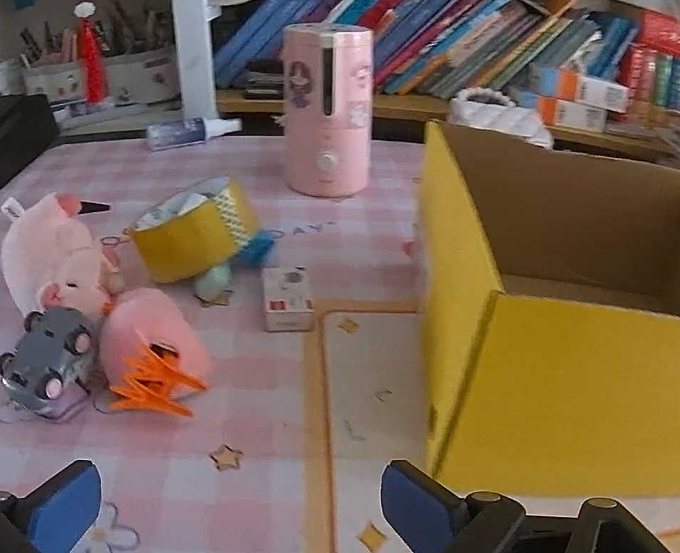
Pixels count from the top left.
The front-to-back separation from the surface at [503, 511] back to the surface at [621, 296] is 13 inches.
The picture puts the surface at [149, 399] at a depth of 10 inches.
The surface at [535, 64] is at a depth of 28 inches.
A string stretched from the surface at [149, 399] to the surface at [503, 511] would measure 8 inches.
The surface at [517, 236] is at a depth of 16 inches.
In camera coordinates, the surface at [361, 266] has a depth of 16 inches.
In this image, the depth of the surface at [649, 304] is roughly 16 inches.
